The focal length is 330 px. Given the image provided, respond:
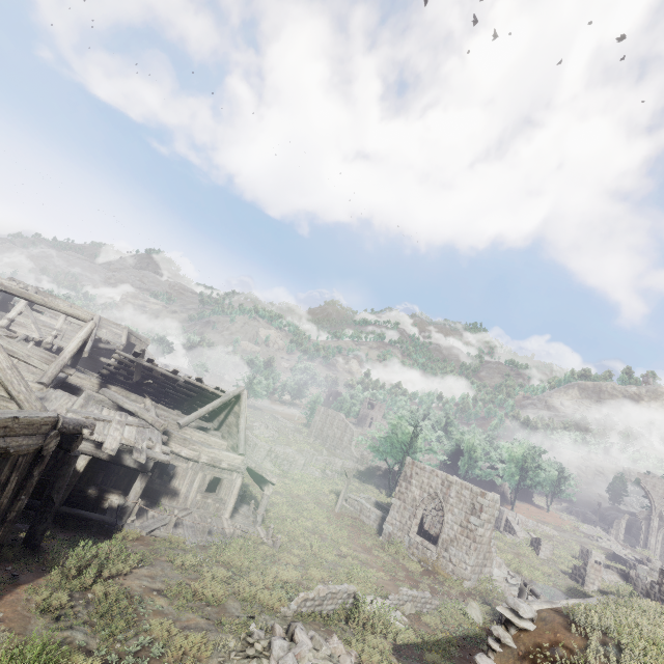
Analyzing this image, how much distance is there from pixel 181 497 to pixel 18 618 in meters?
10.2

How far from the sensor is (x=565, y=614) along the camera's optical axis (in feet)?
19.2

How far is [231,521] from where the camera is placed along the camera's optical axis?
17.2m

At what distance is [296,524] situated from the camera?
1938 cm

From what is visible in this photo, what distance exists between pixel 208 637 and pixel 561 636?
21.9 feet

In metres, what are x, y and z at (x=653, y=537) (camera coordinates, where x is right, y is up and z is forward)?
(41.17, -26.40, 42.56)

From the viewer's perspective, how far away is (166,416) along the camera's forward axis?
19422 millimetres

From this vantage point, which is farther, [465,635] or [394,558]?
[394,558]

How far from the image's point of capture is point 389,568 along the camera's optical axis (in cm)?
1825

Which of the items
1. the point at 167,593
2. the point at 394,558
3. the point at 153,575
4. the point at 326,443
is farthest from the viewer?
the point at 326,443

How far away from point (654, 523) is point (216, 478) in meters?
56.4

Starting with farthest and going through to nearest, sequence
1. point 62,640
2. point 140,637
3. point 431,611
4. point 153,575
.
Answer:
point 431,611 → point 153,575 → point 140,637 → point 62,640

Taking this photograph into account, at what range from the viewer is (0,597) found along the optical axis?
6617mm

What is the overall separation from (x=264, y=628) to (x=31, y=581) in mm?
5394

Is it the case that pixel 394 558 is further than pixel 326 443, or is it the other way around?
pixel 326 443

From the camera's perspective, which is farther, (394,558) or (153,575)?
(394,558)

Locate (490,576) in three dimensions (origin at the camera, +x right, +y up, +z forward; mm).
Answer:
(9643, -14891, 20234)

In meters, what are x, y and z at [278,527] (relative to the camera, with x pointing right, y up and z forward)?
(-3.09, -11.30, 19.19)

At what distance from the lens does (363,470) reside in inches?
1891

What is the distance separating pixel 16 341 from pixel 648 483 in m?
67.6

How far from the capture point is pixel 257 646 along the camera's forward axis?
706 cm

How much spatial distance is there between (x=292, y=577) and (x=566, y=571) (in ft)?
90.8

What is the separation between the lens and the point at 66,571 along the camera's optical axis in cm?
800
